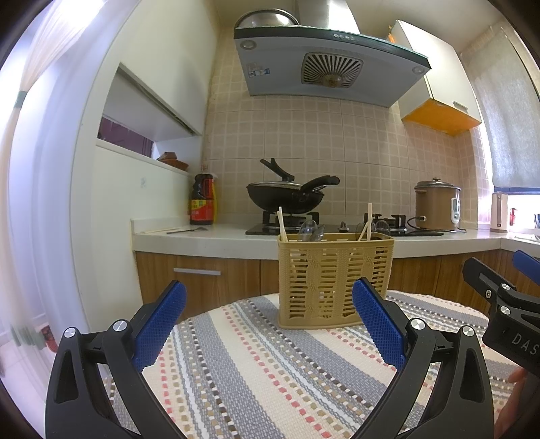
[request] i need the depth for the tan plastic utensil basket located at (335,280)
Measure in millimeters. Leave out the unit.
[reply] 286
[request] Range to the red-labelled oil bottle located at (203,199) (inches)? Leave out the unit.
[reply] 36.3
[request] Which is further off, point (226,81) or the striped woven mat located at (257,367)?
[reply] point (226,81)
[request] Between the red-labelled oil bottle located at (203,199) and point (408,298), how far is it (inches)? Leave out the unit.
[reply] 34.5
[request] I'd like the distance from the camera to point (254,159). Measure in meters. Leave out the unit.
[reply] 1.091
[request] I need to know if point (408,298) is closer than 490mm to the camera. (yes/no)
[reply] Yes
